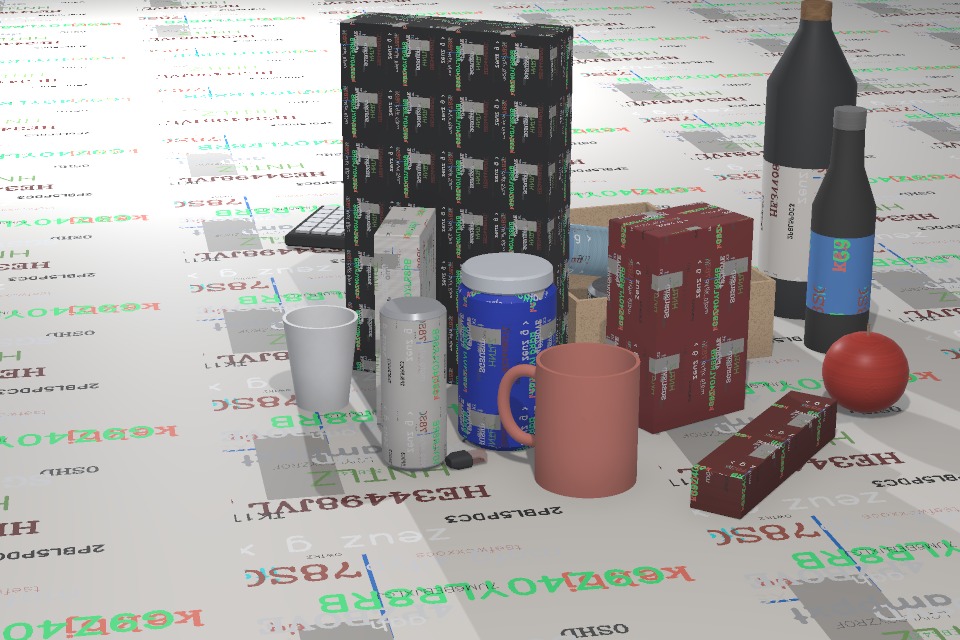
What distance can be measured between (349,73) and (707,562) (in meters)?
0.563

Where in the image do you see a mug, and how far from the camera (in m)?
(580,418), 1.450 m

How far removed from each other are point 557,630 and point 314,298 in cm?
75.6

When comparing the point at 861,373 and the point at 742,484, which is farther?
the point at 861,373

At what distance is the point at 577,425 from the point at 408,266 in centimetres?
21.6

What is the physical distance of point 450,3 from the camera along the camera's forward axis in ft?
12.356

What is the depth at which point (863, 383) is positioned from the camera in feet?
5.277

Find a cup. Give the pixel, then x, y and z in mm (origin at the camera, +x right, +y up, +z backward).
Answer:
(321, 355), at (-136, -31, -1620)

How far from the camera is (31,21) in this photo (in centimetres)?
355.3

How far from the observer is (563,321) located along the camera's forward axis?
66.87 inches

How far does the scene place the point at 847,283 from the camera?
5.790 ft

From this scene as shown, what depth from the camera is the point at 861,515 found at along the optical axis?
1.441 metres

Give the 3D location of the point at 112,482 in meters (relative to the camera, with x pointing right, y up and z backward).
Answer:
(-0.292, -0.129, -1.498)

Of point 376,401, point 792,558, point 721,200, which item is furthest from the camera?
point 721,200

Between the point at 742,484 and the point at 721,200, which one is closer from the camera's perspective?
the point at 742,484

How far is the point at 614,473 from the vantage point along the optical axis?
1.470m

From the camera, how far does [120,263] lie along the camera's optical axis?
206.6 centimetres

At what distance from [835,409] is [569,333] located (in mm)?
268

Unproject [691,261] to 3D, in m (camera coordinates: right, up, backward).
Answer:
(0.176, 0.049, -1.568)
